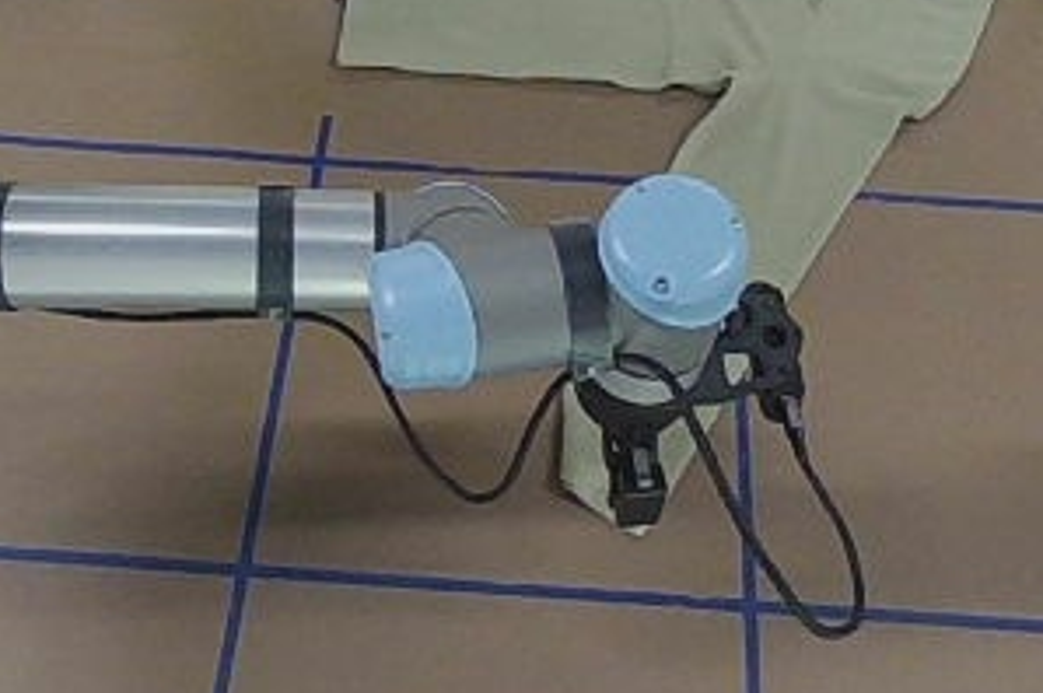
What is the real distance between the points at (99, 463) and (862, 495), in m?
0.629
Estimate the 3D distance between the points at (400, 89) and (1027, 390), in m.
0.648
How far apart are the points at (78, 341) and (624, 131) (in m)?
0.547
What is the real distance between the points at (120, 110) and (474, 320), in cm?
75.5
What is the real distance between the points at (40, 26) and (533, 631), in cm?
80.6
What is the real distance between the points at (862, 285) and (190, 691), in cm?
66.9
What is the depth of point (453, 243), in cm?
67.1
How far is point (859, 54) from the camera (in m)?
1.326
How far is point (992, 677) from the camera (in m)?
0.977
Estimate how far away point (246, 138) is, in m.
1.267
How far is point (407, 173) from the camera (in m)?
1.246
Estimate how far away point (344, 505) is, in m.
1.053
